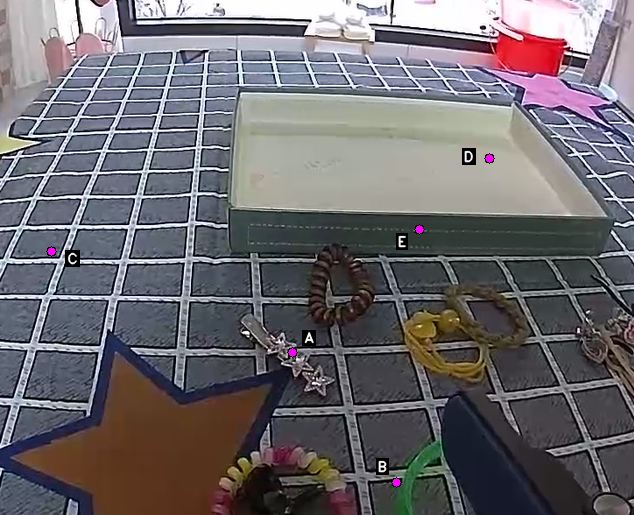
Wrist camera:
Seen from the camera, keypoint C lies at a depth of 34 centimeters.
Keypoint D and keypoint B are 34 centimeters apart.
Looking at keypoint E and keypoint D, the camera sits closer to keypoint E.
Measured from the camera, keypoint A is 29 centimeters away.
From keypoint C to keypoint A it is 18 centimeters.
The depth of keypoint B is 23 centimeters.
